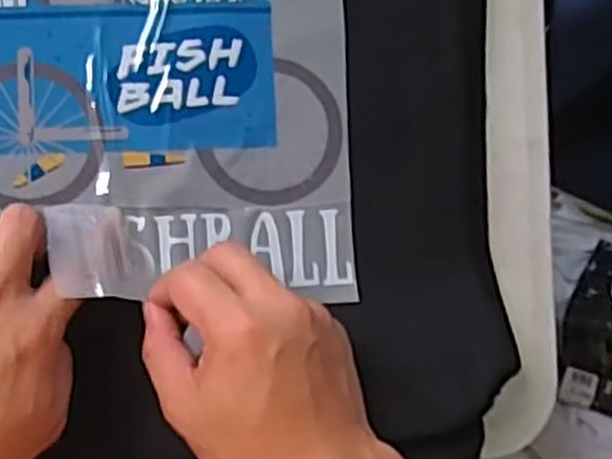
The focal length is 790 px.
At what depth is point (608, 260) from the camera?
889 millimetres

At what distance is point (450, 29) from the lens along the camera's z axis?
1.550 feet

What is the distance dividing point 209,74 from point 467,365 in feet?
0.670

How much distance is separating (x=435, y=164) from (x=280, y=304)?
0.152m

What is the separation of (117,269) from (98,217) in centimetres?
3.2

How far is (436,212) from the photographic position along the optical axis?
0.469 metres

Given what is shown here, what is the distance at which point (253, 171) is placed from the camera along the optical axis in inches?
17.80

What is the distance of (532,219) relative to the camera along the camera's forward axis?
0.518 meters

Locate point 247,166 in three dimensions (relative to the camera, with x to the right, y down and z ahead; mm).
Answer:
(-34, -36, 451)

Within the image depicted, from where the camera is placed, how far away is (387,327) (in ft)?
1.456

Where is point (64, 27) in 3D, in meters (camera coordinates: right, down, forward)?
(-0.136, -0.114, 0.427)

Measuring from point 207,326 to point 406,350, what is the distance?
124 mm

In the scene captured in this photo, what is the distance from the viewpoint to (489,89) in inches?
20.11

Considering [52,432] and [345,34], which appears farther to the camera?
[345,34]

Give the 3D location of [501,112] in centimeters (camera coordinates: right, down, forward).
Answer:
(11.4, -7.2, 51.1)

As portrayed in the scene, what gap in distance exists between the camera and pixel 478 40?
50.2 cm

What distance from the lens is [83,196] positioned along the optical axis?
422 millimetres

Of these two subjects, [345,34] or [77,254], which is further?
[345,34]

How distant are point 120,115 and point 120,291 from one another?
0.101 meters

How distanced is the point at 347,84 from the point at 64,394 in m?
0.234
